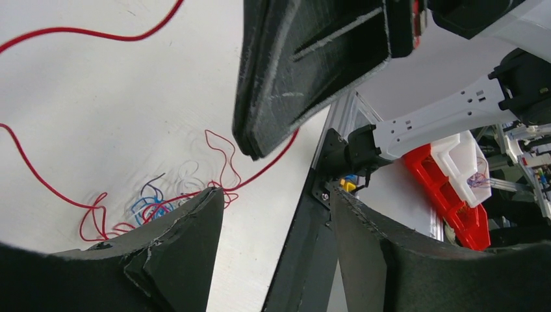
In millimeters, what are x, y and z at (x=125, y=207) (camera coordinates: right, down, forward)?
(-190, 60, 346)

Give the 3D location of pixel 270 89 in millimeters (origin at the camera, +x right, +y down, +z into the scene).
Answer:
(-3, -24, 97)

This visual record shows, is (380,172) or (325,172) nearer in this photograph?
(325,172)

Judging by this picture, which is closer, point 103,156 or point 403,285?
point 403,285

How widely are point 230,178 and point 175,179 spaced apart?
0.293 feet

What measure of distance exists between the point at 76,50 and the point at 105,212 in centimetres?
21.7

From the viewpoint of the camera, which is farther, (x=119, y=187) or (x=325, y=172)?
(x=325, y=172)

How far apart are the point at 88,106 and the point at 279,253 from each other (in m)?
0.353

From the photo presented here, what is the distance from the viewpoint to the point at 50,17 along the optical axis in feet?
1.170

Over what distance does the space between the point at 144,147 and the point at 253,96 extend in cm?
33.5

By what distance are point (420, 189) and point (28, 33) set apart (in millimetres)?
980

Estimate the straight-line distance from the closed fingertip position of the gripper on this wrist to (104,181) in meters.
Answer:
0.285

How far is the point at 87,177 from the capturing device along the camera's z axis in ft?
1.080

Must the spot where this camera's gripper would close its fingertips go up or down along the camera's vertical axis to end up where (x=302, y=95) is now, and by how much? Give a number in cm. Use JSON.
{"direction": "up", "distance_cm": 4.3}

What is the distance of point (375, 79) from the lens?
0.787 m

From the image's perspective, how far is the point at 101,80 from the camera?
0.373 meters

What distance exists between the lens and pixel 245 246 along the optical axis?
43.7 cm

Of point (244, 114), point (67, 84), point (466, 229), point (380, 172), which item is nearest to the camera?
point (244, 114)

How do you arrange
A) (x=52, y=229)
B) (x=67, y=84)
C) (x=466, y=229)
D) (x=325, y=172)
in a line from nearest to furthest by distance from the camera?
(x=52, y=229), (x=67, y=84), (x=325, y=172), (x=466, y=229)

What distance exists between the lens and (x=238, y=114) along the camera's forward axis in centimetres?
10.1

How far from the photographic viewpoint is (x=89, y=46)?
0.377 meters

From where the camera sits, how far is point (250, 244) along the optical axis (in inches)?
17.51

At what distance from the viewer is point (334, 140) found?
0.669m

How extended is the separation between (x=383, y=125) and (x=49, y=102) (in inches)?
19.23

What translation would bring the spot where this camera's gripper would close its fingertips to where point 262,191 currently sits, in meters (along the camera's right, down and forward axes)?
(-0.028, 0.038, 0.343)

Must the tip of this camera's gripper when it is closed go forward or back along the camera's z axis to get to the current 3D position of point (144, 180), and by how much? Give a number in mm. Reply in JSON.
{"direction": "forward", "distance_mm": 221}

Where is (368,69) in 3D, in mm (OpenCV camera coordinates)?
(40, -40, 126)
